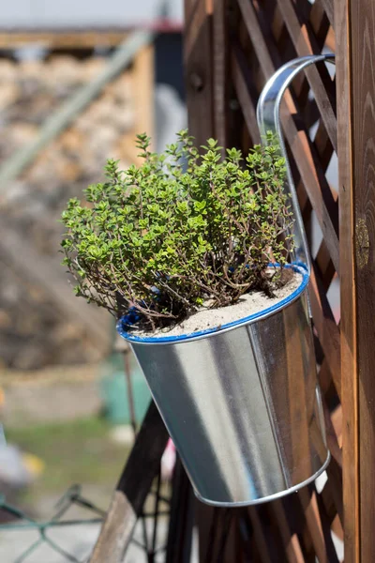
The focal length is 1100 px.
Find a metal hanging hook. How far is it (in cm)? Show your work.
Position in the image: (274, 127)
Opposite edges: (283, 65), (294, 260)
Apparent size = sqrt((294 - 283)^2 + (260 - 65)^2) = 195 px
Physical size ≈ 15.6 cm
Depth = focal length * physical size / apparent size = 1100 * 15.6 / 195 = 88.0 cm
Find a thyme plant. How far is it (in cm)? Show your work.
Position in the image: (180, 230)
Opposite edges: (67, 266), (285, 196)
Apparent size = sqrt((285 - 67)^2 + (266 - 196)^2) = 229 px
Physical size ≈ 17.8 cm
Depth = focal length * physical size / apparent size = 1100 * 17.8 / 229 = 85.5 cm
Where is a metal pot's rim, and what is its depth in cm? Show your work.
Position in the image: (226, 326)
Opposite edges: (125, 339), (305, 290)
Apparent size = sqrt((305 - 125)^2 + (339 - 290)^2) = 187 px
Physical size ≈ 14.0 cm
Depth = focal length * physical size / apparent size = 1100 * 14.0 / 187 = 82.4 cm
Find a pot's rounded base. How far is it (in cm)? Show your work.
Position in the image: (270, 495)
Opposite edges: (201, 501), (326, 467)
Apparent size = sqrt((326 - 201)^2 + (501 - 467)^2) = 130 px
Physical size ≈ 10.3 cm
Depth = focal length * physical size / apparent size = 1100 * 10.3 / 130 = 87.2 cm
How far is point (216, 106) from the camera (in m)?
1.094
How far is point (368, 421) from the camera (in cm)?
85.0
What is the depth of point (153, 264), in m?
0.834
